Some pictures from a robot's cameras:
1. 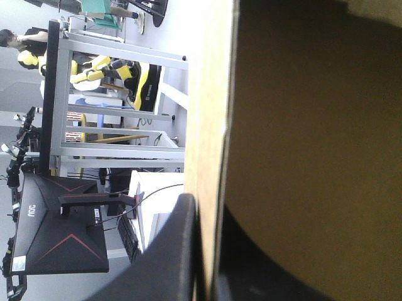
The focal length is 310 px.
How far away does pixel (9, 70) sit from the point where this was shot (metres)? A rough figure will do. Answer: 3.3 meters
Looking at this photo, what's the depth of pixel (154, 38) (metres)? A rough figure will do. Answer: 2.8 meters
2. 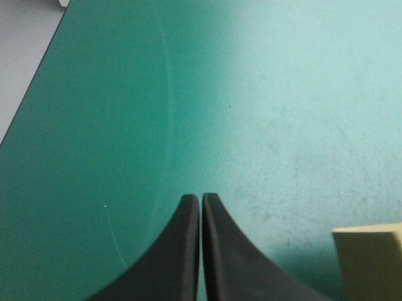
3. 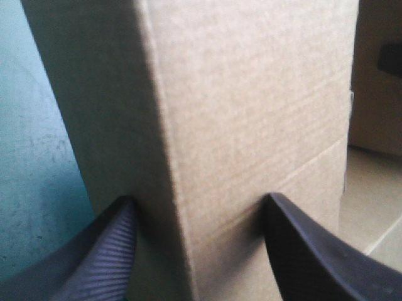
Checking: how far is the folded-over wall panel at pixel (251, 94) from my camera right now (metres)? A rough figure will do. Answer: 0.1 meters
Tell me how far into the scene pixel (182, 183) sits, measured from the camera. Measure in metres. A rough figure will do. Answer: 0.1 meters
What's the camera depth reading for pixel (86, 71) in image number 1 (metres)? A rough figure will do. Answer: 2.3 meters
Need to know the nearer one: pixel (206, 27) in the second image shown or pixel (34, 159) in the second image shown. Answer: Pixel (34, 159) in the second image shown
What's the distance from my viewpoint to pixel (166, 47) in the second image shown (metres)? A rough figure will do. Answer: 0.4 meters
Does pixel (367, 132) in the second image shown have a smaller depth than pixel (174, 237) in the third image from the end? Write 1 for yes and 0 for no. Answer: 0
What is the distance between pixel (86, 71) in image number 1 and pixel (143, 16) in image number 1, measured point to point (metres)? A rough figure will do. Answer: 1.1 meters
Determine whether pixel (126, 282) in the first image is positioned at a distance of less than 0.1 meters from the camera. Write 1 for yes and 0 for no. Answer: 1
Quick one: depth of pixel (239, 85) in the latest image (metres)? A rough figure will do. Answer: 0.1 meters
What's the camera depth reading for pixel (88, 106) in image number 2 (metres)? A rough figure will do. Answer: 0.4 meters
